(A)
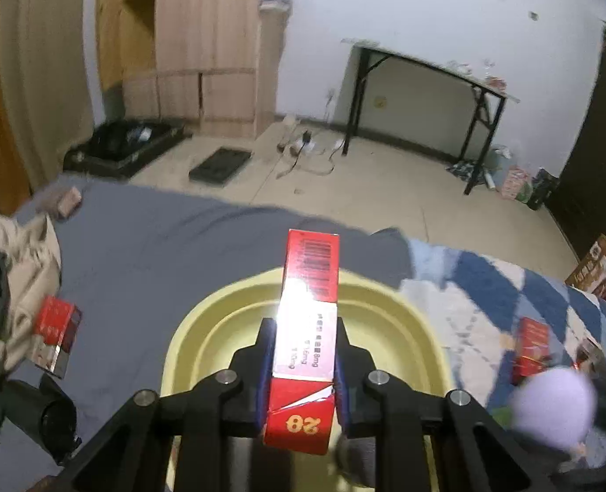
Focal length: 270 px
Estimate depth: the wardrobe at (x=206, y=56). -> I'd say 134.0 cm.
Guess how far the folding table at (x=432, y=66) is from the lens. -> Roughly 111.7 cm.
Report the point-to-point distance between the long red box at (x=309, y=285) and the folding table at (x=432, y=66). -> About 157.0 cm, straight-line.
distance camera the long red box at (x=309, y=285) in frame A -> Depth: 11.0 cm.
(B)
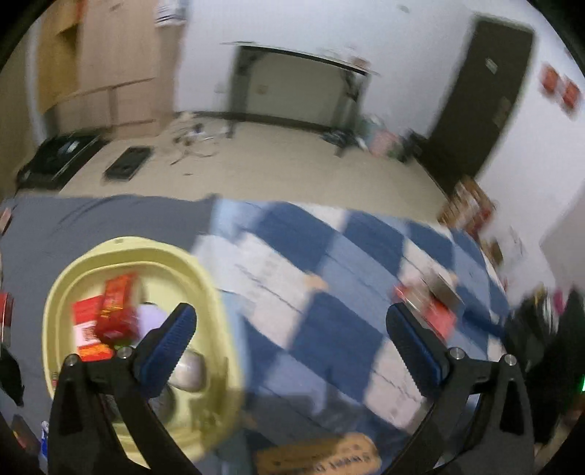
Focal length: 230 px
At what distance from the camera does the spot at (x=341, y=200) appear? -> Looks like 136.2 cm.
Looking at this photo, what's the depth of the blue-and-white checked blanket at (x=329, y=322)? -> About 28.5 cm.
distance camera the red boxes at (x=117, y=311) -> The camera is 19.0 cm from the red boxes at (x=117, y=311).
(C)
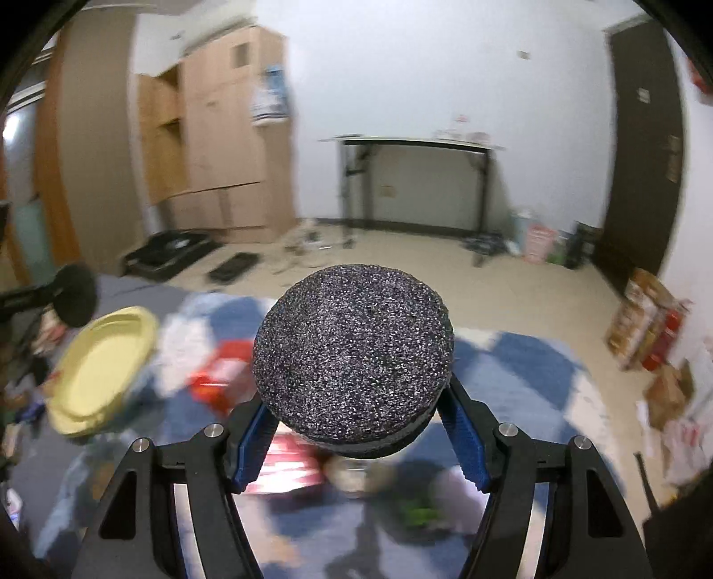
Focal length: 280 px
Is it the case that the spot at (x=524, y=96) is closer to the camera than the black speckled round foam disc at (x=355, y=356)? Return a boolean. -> false
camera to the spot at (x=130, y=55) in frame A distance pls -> Looks like 132.1 cm.
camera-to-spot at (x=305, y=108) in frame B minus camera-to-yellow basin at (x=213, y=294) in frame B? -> 161.8 cm behind.
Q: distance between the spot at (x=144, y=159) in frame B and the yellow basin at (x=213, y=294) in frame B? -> Roughly 137.7 cm in a straight line.
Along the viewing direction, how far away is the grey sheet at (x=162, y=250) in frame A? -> Approximately 32.2 cm.
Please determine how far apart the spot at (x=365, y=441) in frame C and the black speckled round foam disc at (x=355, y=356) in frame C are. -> It's about 2.9 cm.
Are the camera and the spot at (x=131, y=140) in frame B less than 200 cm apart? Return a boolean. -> true
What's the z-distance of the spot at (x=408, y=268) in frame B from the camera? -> The camera is 35.5 cm from the spot at (x=408, y=268) in frame B.
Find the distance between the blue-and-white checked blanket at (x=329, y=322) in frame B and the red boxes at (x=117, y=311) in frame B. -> About 26.3 cm.
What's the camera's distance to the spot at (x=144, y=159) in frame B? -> The spot at (x=144, y=159) in frame B sits about 118.6 cm away.
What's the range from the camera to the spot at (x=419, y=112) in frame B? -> The spot at (x=419, y=112) in frame B sits about 180.9 cm away.
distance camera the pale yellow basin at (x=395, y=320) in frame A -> Around 26.9 cm.
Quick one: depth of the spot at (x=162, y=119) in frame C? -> That's 166.9 cm.
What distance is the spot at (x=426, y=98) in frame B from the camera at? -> 167.7 cm, roughly.
